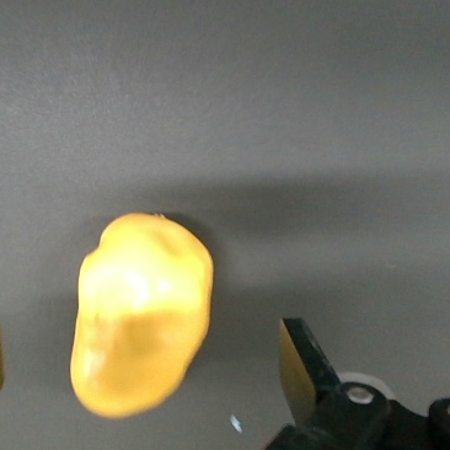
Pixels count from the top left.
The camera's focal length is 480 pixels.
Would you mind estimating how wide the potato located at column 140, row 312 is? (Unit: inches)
approx. 2.3 inches

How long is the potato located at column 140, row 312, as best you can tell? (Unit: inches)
approx. 3.4 inches

